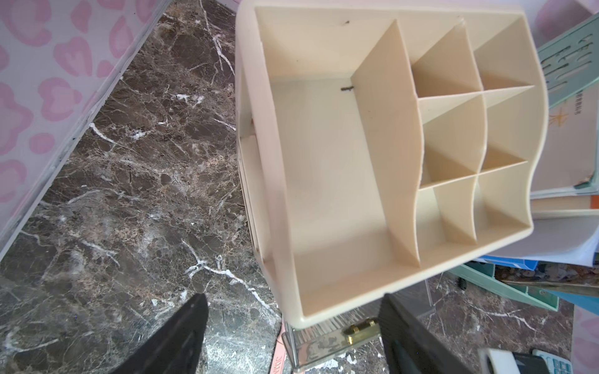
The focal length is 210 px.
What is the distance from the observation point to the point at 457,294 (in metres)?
0.45

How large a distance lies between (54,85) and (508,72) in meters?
0.53

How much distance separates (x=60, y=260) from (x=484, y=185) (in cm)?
51.5

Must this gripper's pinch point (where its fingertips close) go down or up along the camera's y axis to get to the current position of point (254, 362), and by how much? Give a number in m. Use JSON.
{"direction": "down", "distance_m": 0.212}

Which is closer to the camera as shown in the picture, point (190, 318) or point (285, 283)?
point (190, 318)

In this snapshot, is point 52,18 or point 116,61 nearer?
point 52,18

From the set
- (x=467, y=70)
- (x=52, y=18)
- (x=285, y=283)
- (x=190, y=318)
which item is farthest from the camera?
(x=52, y=18)

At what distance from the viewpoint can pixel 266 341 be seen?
34.2 cm

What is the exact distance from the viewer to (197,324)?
8.4 cm

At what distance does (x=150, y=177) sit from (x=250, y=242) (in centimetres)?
18.7

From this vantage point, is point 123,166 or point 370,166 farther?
point 123,166

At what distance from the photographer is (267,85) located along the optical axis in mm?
94

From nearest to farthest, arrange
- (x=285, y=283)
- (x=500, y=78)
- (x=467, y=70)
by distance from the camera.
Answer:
(x=285, y=283) → (x=467, y=70) → (x=500, y=78)

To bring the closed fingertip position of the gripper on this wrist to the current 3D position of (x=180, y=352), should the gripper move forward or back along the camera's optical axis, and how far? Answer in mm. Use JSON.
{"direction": "back", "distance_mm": 22}

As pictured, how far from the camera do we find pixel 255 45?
0.10 metres

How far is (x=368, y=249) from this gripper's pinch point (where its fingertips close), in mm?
81

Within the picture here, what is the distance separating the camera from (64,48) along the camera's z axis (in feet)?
0.97

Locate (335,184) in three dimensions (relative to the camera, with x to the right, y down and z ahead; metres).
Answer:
(0.032, -0.001, 0.154)

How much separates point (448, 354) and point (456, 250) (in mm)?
117

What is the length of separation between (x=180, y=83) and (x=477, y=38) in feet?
1.31

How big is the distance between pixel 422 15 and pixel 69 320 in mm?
495

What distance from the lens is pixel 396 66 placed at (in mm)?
126

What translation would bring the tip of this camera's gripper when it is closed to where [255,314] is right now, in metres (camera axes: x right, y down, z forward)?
(-0.060, 0.145, 0.248)

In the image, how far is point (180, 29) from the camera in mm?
378

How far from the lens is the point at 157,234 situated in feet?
1.07

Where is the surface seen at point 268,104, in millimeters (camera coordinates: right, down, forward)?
(-11, -34, 93)

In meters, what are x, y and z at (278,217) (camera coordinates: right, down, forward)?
(-0.007, 0.013, 0.097)
